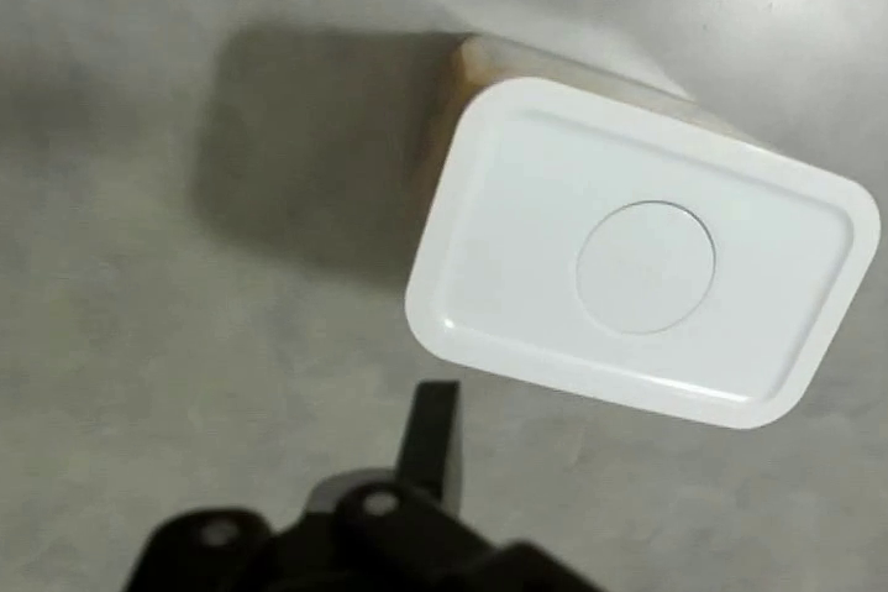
**Can I get the width of the lid (cm)?**
11 centimeters

**Tell me the distance between the camera and the lid. Give it in cm.**
32 centimeters

